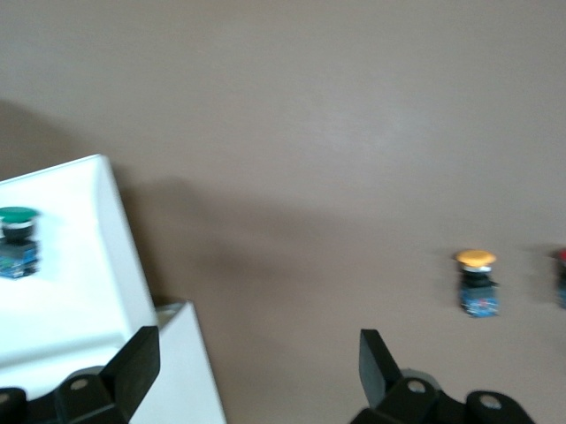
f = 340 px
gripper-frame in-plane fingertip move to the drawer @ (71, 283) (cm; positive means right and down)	[-25.1, 5.7]
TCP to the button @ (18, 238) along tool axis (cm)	23.5
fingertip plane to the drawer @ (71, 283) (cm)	25.3
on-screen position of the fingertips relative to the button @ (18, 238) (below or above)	below
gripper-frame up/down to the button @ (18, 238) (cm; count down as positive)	-0.4
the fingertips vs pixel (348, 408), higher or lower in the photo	higher
